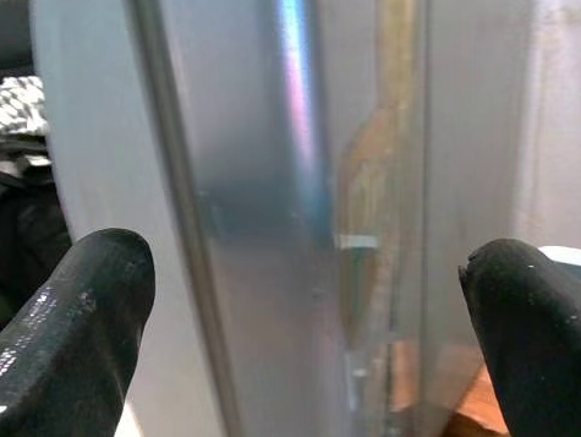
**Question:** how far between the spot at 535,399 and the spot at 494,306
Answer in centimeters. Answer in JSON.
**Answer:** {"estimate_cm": 1.8}

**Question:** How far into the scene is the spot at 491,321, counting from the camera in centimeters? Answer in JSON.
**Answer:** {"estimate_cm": 9.2}

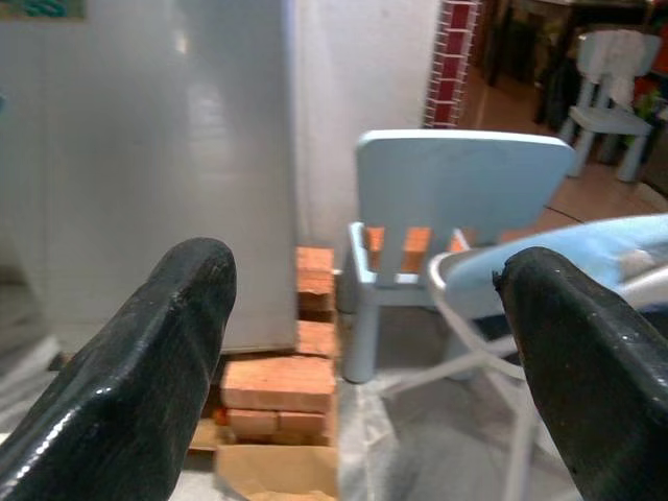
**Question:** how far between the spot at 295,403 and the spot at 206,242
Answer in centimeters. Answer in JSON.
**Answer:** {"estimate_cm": 77.0}

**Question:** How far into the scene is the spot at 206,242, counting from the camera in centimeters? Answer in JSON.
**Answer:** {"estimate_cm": 9.5}

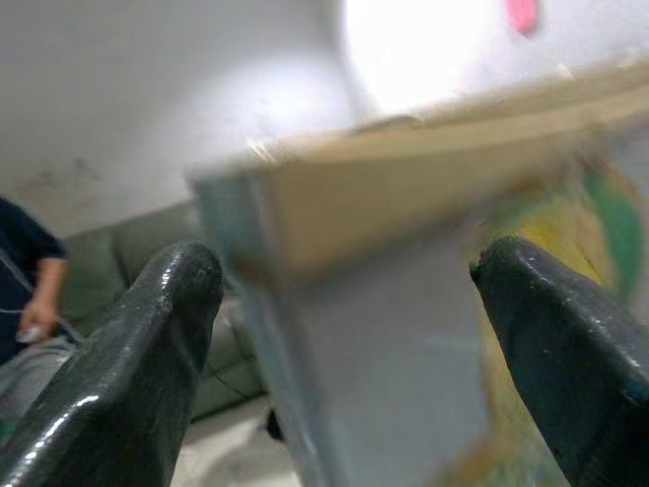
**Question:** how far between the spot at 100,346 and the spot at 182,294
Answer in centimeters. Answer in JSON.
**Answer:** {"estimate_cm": 1.8}

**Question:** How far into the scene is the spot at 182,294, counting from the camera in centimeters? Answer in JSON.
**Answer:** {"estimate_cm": 7.7}

